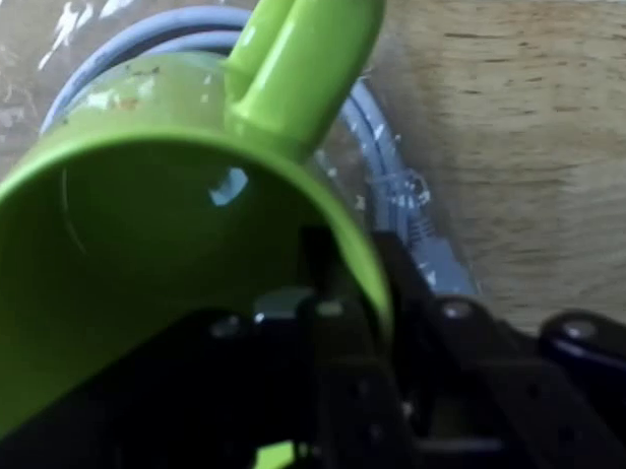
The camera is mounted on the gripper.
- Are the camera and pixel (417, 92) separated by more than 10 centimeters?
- yes
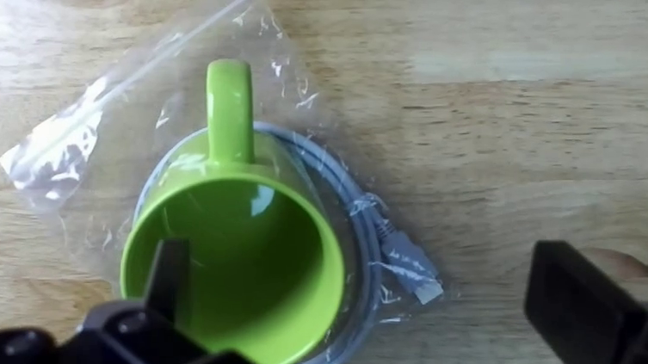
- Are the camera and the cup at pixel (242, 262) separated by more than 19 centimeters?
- yes
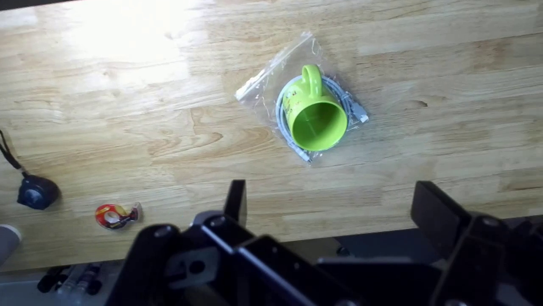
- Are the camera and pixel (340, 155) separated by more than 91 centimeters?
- no
